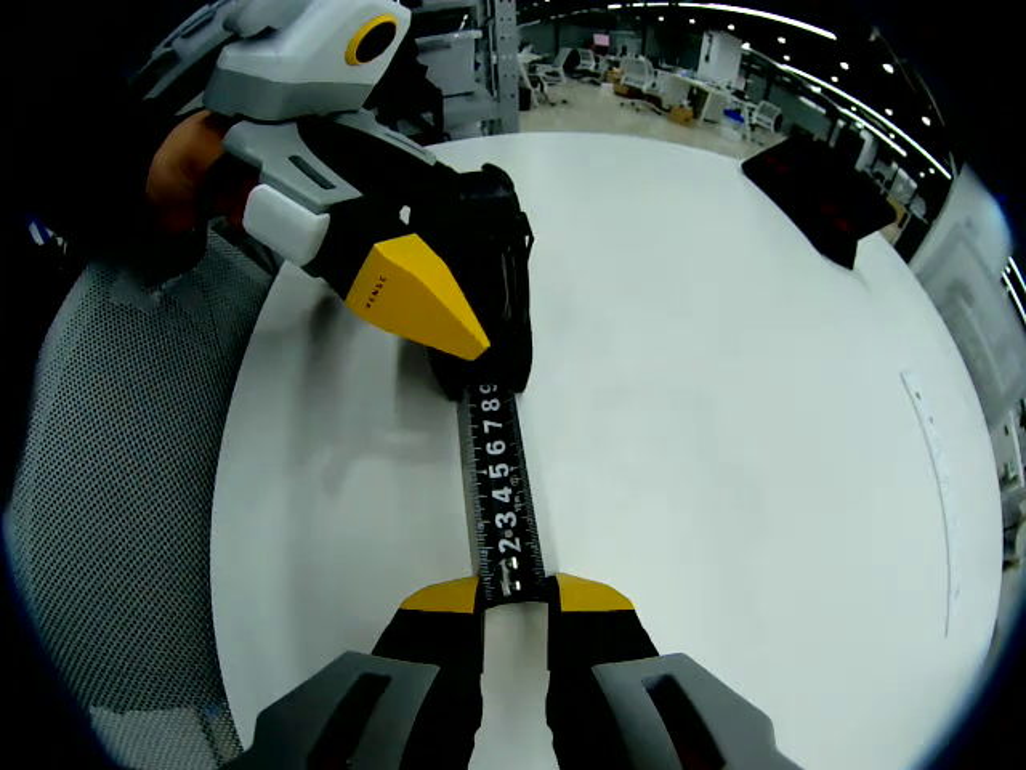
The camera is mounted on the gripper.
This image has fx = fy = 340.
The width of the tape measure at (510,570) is 0.02 metres.
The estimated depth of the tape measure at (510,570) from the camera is 0.11 metres.
